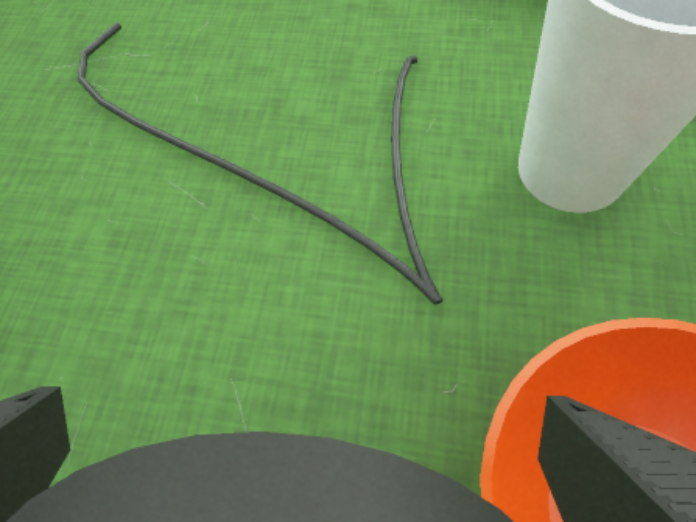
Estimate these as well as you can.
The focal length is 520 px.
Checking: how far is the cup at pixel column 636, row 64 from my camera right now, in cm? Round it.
It's roughly 15 cm from the lens.

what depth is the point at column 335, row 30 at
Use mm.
Roughly 289 mm.

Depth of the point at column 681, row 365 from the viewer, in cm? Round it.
It's roughly 17 cm from the lens.

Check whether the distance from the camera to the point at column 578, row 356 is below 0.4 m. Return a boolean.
True

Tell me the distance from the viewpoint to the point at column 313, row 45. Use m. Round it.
About 0.28 m from the camera.

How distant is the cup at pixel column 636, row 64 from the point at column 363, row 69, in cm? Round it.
15 cm or so.

